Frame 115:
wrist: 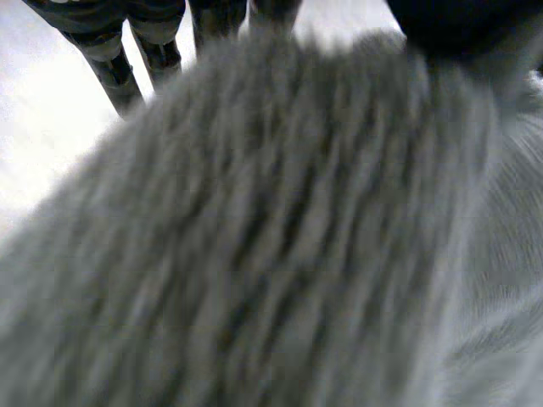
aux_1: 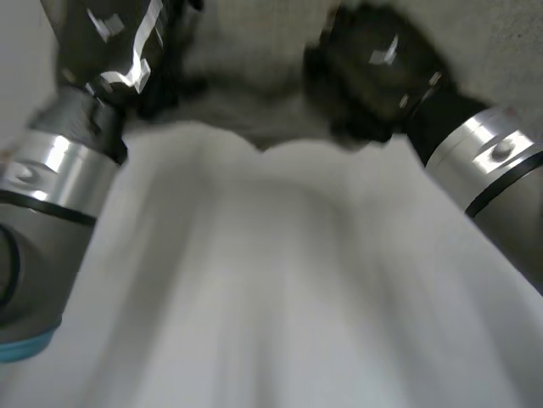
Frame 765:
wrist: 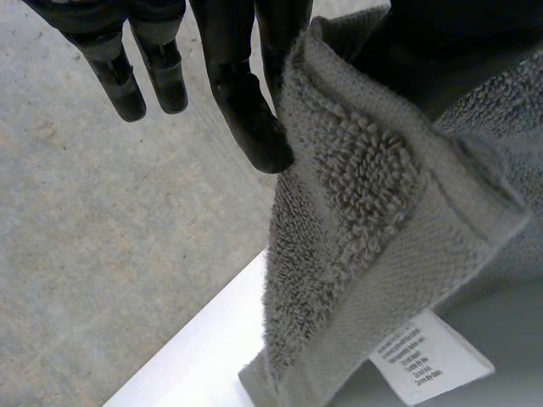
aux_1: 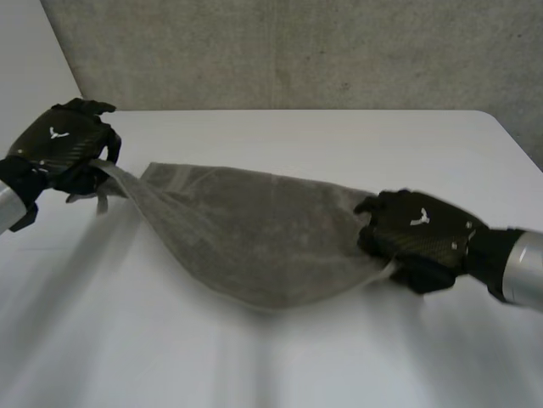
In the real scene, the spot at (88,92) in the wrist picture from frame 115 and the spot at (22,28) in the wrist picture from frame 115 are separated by 29.3 cm, point to point.
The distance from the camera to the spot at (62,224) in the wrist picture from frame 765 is 54.6 cm.
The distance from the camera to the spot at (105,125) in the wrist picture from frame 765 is 58.5 cm.
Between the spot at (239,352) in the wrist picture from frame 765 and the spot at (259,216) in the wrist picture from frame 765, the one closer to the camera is the spot at (239,352) in the wrist picture from frame 765.
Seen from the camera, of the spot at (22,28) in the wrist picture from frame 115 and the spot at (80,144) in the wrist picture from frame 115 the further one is the spot at (22,28) in the wrist picture from frame 115.
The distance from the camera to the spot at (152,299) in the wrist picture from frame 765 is 60.4 cm.
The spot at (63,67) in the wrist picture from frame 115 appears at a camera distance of 87.1 cm.
